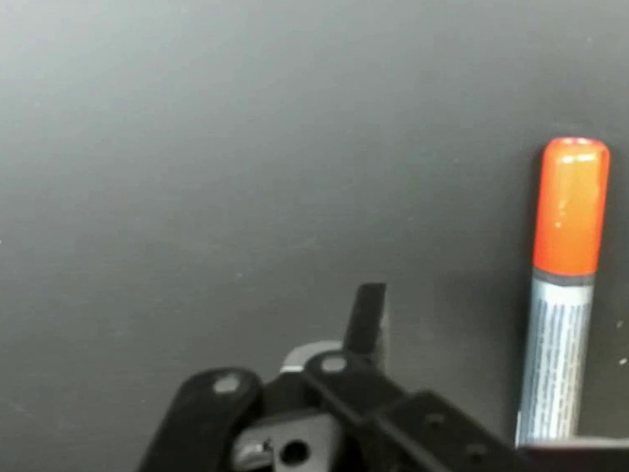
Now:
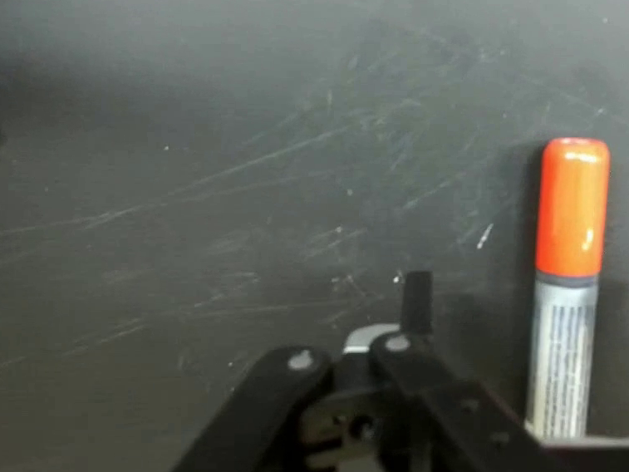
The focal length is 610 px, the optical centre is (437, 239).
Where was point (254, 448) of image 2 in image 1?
on the gripper
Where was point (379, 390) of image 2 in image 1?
on the gripper
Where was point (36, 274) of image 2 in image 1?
out of view
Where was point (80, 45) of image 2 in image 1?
out of view
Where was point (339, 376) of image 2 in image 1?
on the gripper
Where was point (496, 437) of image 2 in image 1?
on the gripper
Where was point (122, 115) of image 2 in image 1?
out of view
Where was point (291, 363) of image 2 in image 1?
on the gripper
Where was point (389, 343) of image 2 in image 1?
on the gripper
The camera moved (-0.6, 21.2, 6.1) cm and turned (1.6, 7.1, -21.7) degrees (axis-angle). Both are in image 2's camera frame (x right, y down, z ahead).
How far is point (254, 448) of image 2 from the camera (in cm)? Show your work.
In image 1: it moves with the camera, so can't triangulate
Depth ≈ 9.2 cm
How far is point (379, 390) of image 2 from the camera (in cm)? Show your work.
In image 1: it moves with the camera, so can't triangulate
Depth ≈ 11.5 cm
